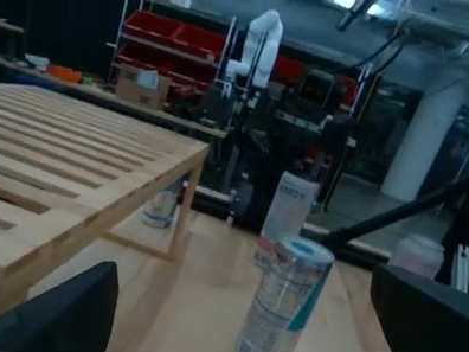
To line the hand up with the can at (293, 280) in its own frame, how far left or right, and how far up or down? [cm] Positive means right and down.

[+5.4, +10.3]

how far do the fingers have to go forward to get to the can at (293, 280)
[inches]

7.3

